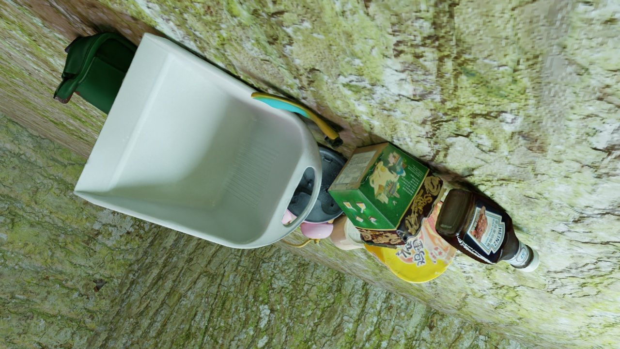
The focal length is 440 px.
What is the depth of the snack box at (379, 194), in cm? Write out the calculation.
Edges: (340, 170), (421, 225)
Actual size ≈ 13.3 cm
Apparent size = √((421 - 340)² + (225 - 170)²) = 98 px
Distance from the camera = focal length × actual size / apparent size = 440 × 13.3 / 98 = 59.7 cm
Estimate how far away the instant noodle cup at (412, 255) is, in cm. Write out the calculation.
Edges: (365, 247), (442, 202)
Actual size ≈ 14.7 cm
Apparent size = √((442 - 365)² + (247 - 202)²) = 89 px
Distance from the camera = focal length × actual size / apparent size = 440 × 14.7 / 89 = 72.7 cm
